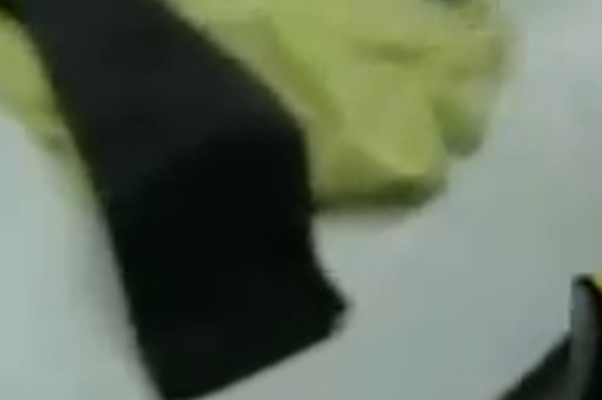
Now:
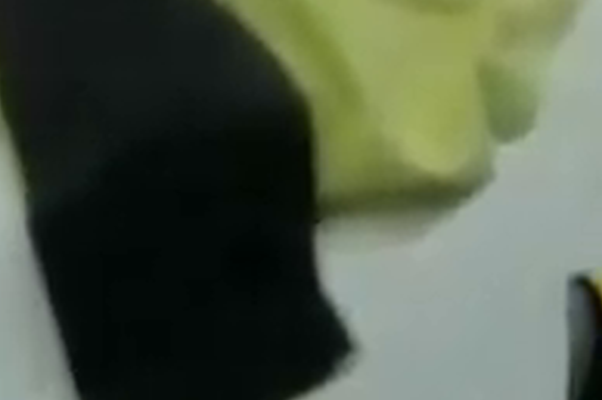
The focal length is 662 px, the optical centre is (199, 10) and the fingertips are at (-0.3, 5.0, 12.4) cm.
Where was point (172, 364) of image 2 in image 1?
[211, 319]
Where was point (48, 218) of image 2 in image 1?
[113, 205]
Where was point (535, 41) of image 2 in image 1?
[480, 82]
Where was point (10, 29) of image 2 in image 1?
[69, 76]
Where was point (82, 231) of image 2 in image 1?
[139, 214]
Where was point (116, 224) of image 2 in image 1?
[164, 210]
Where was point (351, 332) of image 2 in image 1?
[343, 295]
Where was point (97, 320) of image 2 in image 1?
[153, 288]
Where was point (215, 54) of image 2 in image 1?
[231, 93]
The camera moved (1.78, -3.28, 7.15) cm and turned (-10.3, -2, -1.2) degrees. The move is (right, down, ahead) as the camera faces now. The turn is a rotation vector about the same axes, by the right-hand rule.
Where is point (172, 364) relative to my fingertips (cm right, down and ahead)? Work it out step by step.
Match in image 1: (211, 319)
Lens distortion: large, but it mostly cancels out here
Without the rotation = (211, 319) rotated by (10.3, 2, 1.2) degrees = (228, 185)
Disparity in y = 185 - 364 = -179 px
Pixels from centre = 185 - 10 = 175 px
Depth = (focal length * move down - pixels from centre * move ahead) / disparity = (662 * (-3.28) - 175 * 7.15) / (-179) = (-2171.36 - 1251.25) / (-179) = -3422.61 / (-179) = 19.1 cm
Right of the camera ≈ -0.9 cm
Down from the camera ≈ 11.4 cm
Offset = (right, down, depth) - fingertips = (-0.9, 11.4, 19.1) - (-0.3, 5.0, 12.4) = (-0.6, 6.4, 6.7) cm
Between the fingers? no
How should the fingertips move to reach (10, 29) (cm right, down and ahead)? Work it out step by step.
Match in image 1: (69, 76)
Lens distortion: small
Without the rotation = (69, 76) rotated by (10.3, 2, 1.2) degrees = (93, -46)
Disparity in x = 93 - 10 = 83 px
Pixels from centre = 93 - 199 = -106 px
Depth = (focal length * move right - pixels from centre * move ahead) / disparity = (662 * 1.78 - (-106) * 7.15) / 83 = (1178.36 - (-757.9)) / 83 = 1936.26 / 83 = 23.3 cm
Right of the camera = (x - centre x) * depth / focal length = (10 - 199) * 23.3 / 662 = -6.7 cm
Down from the camera = (y - centre y) * depth / focal length = (29 - 10) * 23.3 / 662 = 0.7 cm
Offset = (right, down, depth) - fingertips = (-6.7, 0.7, 23.3) - (-0.3, 5.0, 12.4) = (-6.4, -4.3, 10.9) cm
Between the fingers? no
